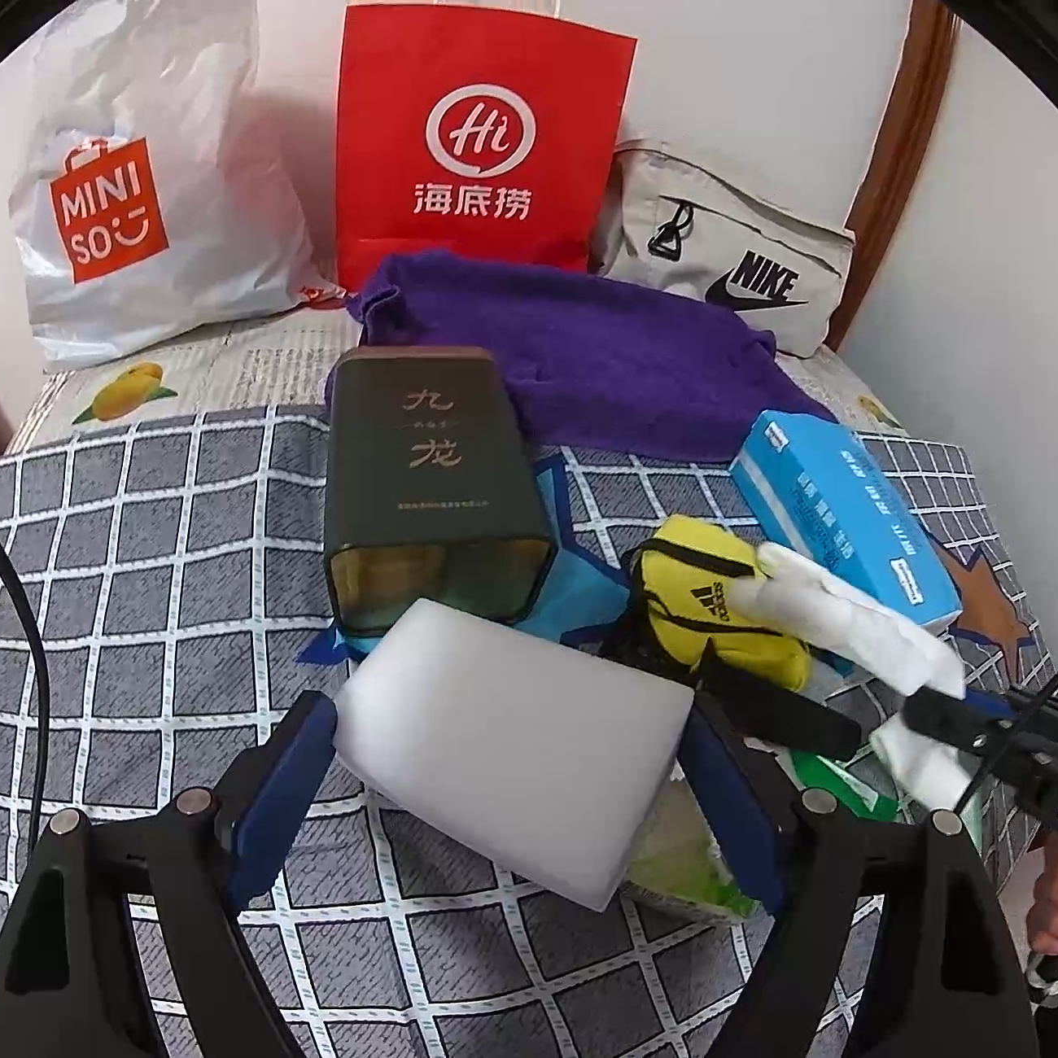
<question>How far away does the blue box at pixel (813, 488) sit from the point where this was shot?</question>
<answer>About 23.2 centimetres.</answer>
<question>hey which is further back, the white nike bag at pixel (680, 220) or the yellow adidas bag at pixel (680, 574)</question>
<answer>The white nike bag.</answer>
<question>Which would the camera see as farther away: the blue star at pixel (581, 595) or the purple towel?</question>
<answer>The purple towel.</answer>
